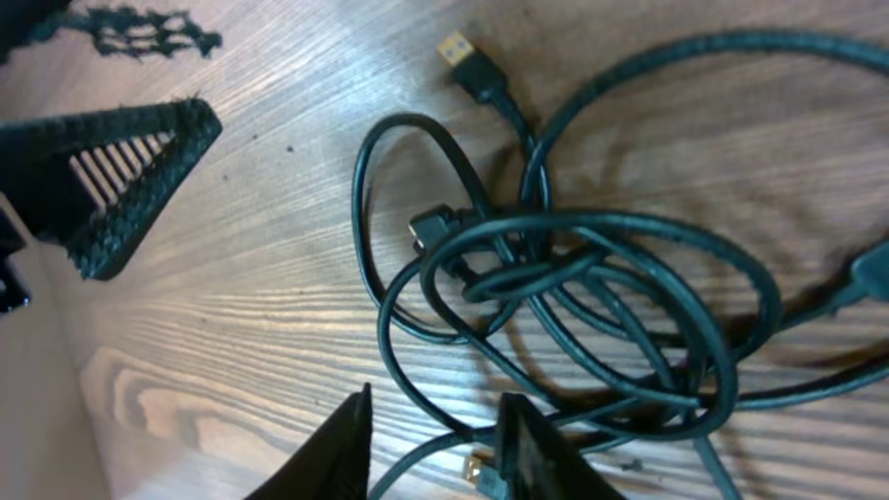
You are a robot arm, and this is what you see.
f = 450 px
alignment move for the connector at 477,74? 0.014 m right, 0.060 m up
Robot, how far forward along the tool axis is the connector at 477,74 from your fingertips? 0.119 m
